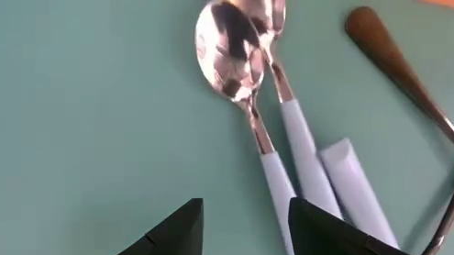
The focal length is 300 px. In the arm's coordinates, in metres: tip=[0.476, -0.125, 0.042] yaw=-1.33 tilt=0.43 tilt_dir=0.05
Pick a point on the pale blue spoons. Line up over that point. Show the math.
Pale blue spoons: at (276, 177)
Going straight down, the gripper lands at: (239, 206)
Error right in the image ≈ 0.017 m
Error up in the image ≈ 0.014 m
Image right, in the arm's axes = (cos(yaw), sin(yaw)) = (cos(-1.33), sin(-1.33)) = (0.238, -0.971)
Image up, in the arm's axes = (-sin(yaw), cos(yaw)) = (0.971, 0.238)
Move = error right · image right + error up · image up = 0.017 · (0.238, -0.971) + 0.014 · (0.971, 0.238) = (0.018, -0.013) m
Target = tip + move = (0.476, -0.125) + (0.018, -0.013) = (0.494, -0.138) m
Distance to move = √(0.018² + (-0.013)²) = 0.022 m
Already lined up (within 0.02 m)? 0.022 ≥ 0.02, so no
